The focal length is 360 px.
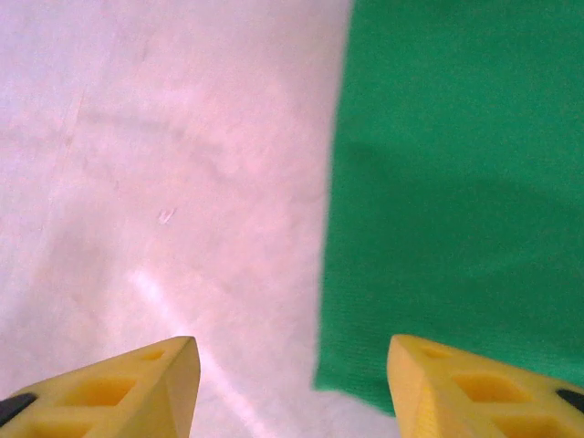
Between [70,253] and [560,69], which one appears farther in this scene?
[70,253]

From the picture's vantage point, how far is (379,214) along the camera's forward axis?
0.169 metres

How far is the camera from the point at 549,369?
0.141m

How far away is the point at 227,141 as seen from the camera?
20.0cm

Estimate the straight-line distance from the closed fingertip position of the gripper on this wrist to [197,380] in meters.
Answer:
0.026

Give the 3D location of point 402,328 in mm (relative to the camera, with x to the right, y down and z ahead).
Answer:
(50, 47, 156)

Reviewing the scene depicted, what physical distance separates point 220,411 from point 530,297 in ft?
0.495

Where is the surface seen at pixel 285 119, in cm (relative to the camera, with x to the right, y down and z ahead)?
(-0.1, -5.4, 19.5)

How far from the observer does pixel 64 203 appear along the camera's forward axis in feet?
0.715

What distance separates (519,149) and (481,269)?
0.186 feet

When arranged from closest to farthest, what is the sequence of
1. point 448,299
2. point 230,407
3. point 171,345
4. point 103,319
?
point 171,345
point 448,299
point 230,407
point 103,319

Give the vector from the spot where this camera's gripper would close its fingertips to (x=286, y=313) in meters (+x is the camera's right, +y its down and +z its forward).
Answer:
(-0.002, 0.011, 0.084)

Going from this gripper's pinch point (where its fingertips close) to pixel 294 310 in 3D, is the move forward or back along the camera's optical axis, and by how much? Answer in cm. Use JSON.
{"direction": "forward", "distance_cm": 8.3}

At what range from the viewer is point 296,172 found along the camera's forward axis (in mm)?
188

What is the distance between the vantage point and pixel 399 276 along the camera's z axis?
161mm

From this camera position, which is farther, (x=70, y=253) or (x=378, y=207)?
(x=70, y=253)

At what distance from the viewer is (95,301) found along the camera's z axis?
0.202m

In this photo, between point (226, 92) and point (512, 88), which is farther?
point (226, 92)

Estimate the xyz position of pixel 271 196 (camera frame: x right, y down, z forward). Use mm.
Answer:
(-9, -12, 189)

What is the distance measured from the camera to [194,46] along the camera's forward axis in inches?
8.52

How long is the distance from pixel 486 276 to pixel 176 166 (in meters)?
0.167

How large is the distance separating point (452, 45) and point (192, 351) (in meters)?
0.181

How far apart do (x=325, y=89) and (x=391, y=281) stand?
10.6 centimetres

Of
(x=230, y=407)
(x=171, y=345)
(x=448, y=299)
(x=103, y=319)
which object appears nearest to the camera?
(x=171, y=345)

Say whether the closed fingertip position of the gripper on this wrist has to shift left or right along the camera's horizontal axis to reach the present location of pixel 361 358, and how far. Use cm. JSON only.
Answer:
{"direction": "right", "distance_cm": 3.1}

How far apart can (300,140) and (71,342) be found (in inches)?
6.73

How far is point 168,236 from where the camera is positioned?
0.198 m
